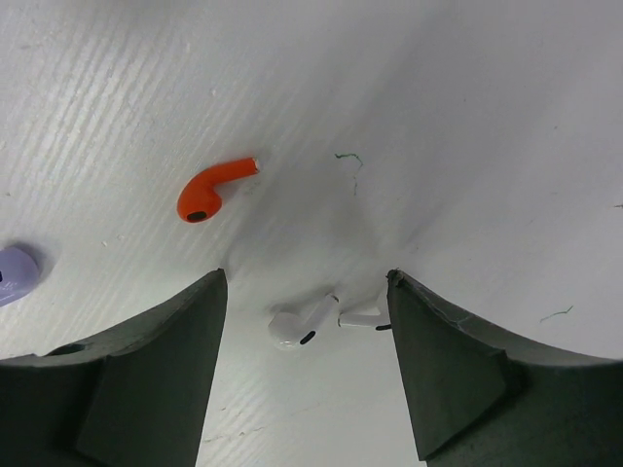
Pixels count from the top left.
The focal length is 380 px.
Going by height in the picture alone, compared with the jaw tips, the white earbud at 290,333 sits lower.
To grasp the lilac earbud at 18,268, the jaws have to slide left.
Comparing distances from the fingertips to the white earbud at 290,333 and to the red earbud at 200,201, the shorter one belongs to the white earbud.
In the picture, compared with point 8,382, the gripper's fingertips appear higher.
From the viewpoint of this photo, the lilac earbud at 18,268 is 5.3 inches away.
